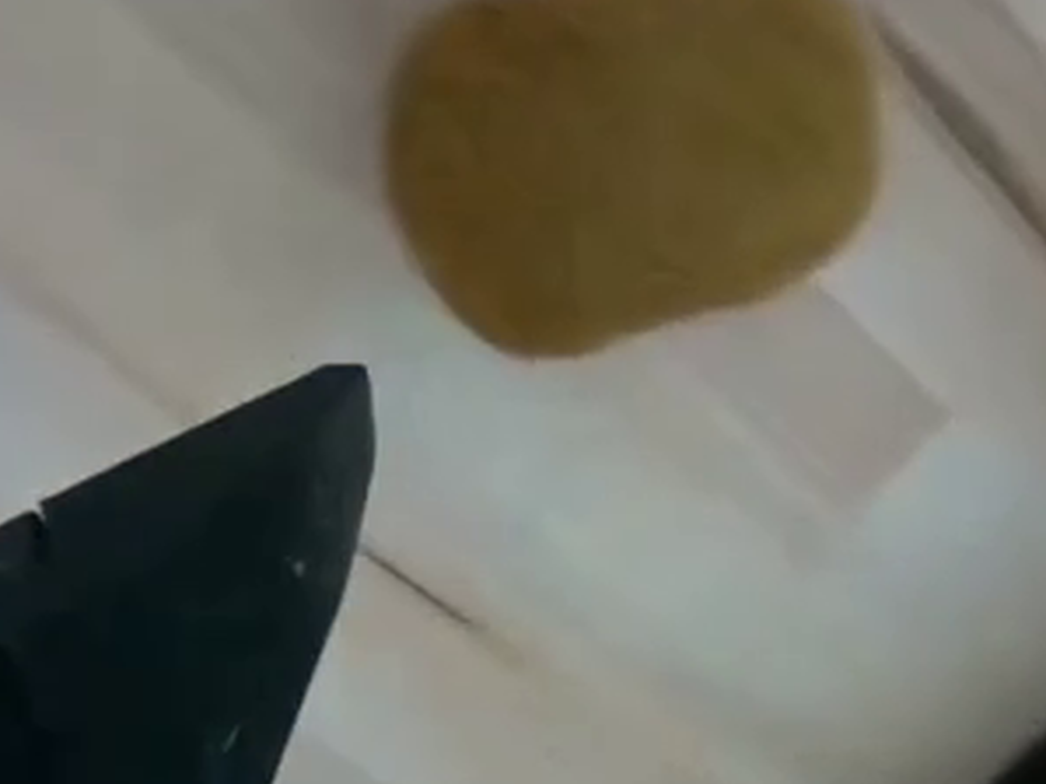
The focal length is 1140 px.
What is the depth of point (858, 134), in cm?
15.9
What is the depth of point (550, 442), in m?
0.213
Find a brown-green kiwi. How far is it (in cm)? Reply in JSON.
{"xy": [627, 141], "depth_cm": 14.6}
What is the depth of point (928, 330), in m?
0.221
